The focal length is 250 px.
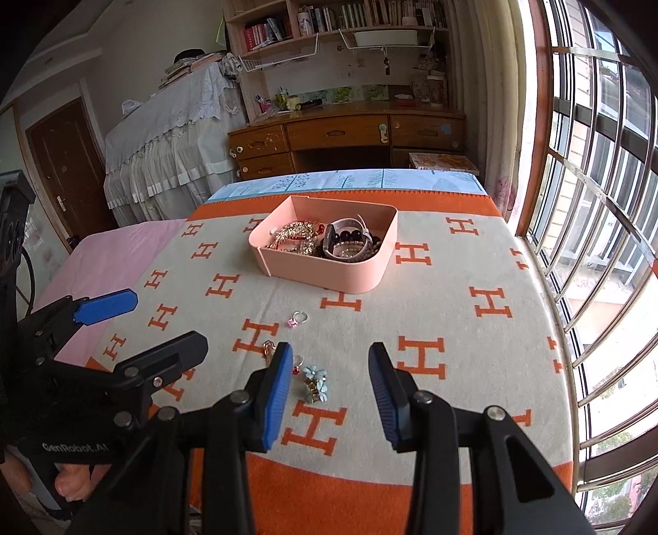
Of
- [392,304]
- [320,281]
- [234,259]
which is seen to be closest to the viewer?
[392,304]

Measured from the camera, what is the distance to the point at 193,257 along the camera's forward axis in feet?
1.32

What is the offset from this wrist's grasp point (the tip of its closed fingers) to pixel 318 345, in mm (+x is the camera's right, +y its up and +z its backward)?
(-13, -25, -117)

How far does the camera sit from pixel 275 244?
13.73 inches

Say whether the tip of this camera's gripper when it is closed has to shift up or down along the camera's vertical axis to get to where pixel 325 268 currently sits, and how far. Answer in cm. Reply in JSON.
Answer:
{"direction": "up", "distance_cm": 5.3}

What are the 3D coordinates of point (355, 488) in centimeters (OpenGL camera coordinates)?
(2.0, -15.8, -14.6)

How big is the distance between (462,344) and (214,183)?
145.5 centimetres

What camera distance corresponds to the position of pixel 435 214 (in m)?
0.37

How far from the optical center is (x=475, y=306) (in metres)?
0.24

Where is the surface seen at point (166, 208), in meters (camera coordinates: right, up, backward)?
(-1.115, 0.515, -1.398)

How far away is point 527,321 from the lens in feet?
0.70

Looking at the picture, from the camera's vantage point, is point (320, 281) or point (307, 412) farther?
point (320, 281)

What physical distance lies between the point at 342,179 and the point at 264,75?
4.674 ft

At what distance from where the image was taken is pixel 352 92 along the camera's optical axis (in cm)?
124.1

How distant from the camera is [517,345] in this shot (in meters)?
0.20

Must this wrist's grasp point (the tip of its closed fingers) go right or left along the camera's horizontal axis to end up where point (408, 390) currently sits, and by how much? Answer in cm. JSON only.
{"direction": "right", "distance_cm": 2.7}

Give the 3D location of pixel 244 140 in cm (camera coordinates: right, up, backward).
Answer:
(-44.8, 75.3, -111.3)

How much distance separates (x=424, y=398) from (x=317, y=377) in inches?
5.73

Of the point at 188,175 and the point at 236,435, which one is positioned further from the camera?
the point at 188,175

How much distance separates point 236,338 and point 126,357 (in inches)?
7.68

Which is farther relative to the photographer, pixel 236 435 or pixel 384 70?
pixel 384 70

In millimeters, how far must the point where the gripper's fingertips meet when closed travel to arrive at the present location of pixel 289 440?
116

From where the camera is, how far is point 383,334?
242 mm

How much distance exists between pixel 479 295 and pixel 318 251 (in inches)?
8.20

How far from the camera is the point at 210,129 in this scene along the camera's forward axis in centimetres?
110.8

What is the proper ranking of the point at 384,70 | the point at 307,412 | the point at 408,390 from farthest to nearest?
the point at 384,70 > the point at 307,412 > the point at 408,390

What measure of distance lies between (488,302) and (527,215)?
82.2 centimetres
